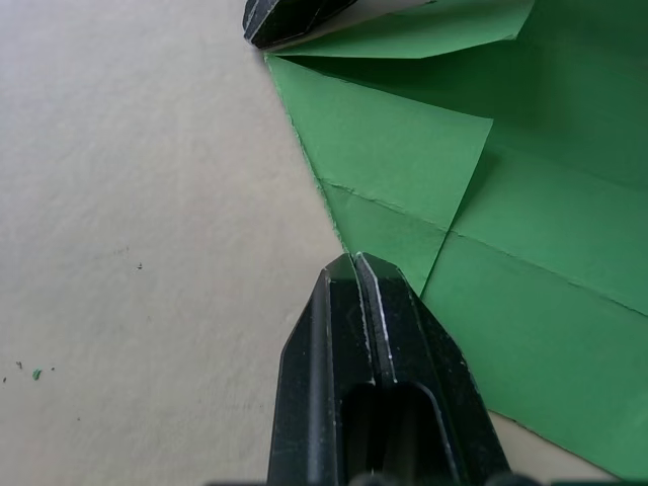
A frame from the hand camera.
Question: Give the depth of pixel 82,410 relative to the camera. Reply in plain English.
Answer: 3.7 inches.

Question: How distant is pixel 554,165 from pixel 82,410? Reply in plain English.
Answer: approx 5.4 inches

Question: Please report the distance between the lens and pixel 563,216. Reply in plain English.
Answer: Estimated at 4.2 inches.

Question: depth of pixel 273,189
Reply in plain English.
Answer: It's about 4.4 inches away.

Question: In this picture, how far from the camera is pixel 643,343? Reply in plain English.
Answer: Maybe 3.9 inches.

